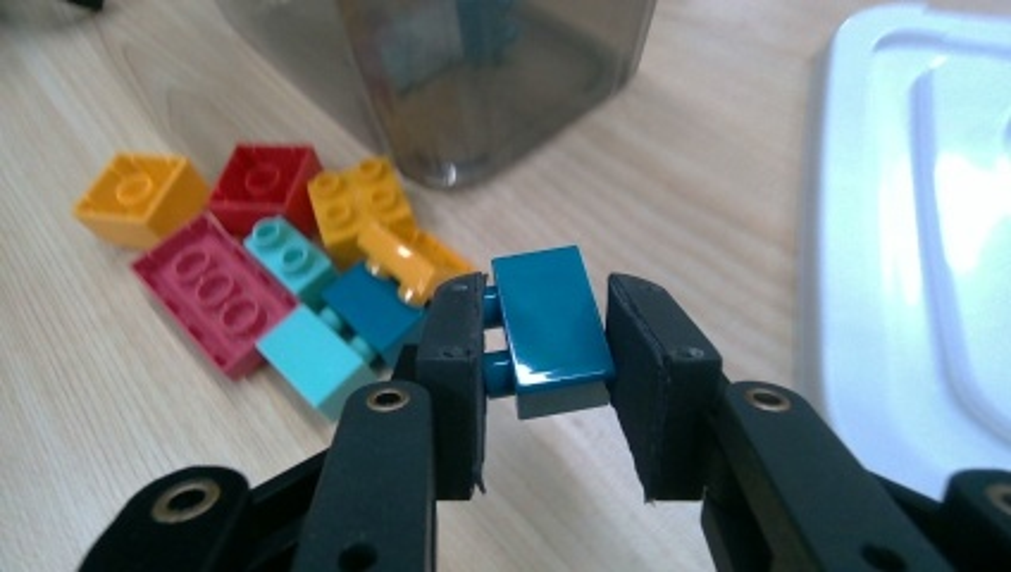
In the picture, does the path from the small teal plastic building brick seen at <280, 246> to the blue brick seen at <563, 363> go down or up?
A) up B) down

B

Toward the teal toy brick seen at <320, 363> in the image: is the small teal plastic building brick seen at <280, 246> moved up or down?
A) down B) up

A

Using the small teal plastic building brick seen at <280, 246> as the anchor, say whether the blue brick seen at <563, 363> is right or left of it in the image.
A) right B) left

A

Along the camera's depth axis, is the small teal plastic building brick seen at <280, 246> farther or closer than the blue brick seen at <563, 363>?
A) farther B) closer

A

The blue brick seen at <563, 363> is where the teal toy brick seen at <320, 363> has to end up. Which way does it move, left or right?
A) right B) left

A

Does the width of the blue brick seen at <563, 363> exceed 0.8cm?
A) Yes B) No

A

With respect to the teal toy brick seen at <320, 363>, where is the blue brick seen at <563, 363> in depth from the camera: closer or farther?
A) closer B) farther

A

